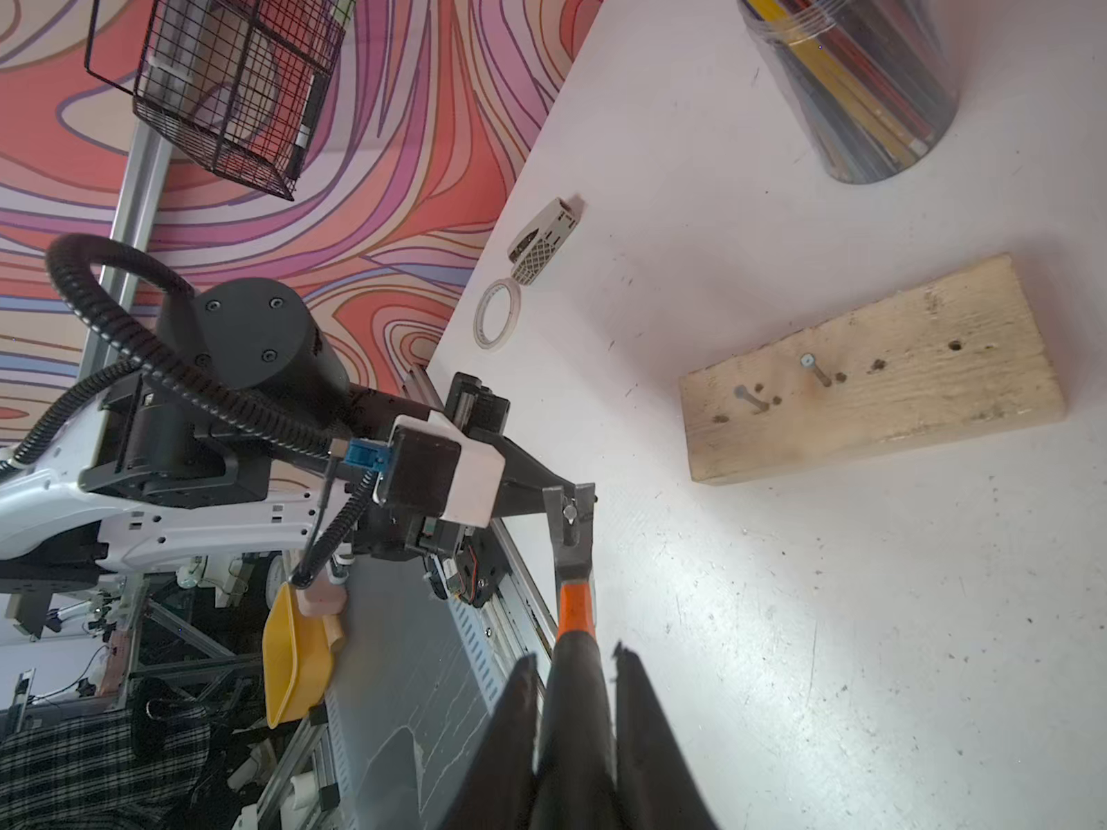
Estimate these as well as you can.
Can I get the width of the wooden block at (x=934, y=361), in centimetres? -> 8.3 cm.
